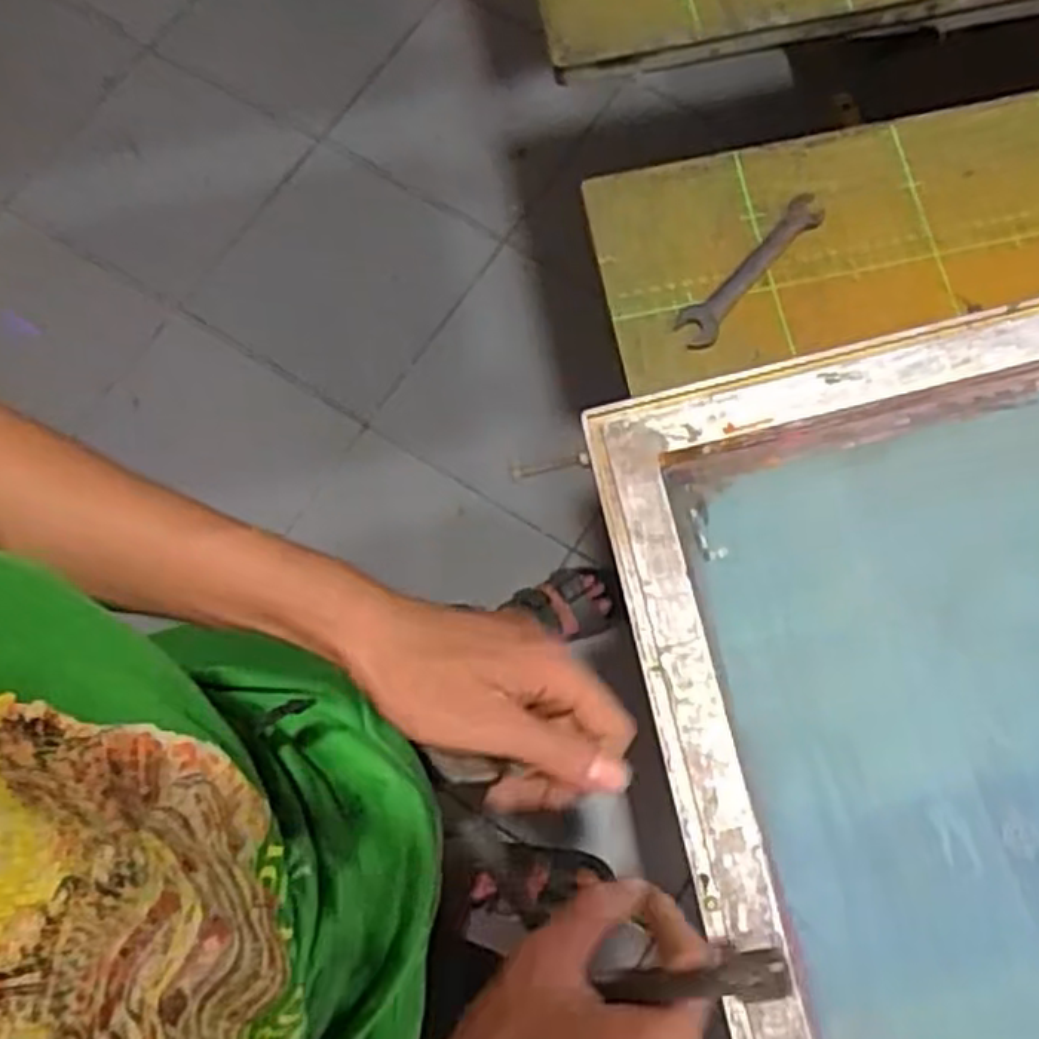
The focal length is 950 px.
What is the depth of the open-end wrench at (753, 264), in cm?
57.1
